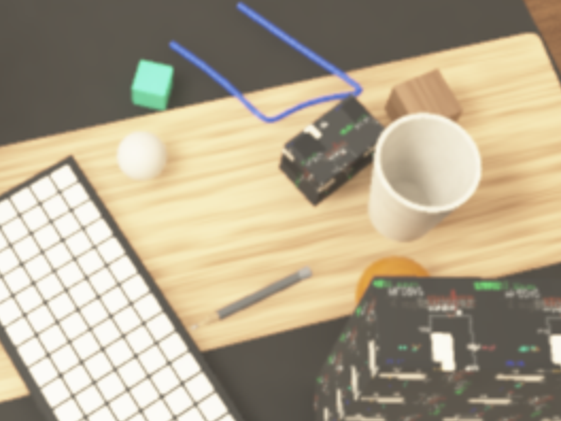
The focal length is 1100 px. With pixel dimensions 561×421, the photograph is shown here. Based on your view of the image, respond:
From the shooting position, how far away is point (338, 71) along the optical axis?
991mm

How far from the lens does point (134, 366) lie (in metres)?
0.869

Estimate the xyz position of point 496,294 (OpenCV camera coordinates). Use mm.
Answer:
(121, 47, 635)

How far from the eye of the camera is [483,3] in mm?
1039

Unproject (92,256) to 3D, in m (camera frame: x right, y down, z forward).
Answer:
(-0.153, 0.037, 0.897)

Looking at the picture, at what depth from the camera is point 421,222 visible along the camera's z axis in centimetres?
87.5

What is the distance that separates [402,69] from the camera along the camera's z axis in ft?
3.296

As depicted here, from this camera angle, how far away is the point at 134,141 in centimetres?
91.1

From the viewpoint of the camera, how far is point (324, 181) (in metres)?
0.900

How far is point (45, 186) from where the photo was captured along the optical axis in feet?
3.000

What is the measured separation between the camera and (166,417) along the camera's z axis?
2.813 feet
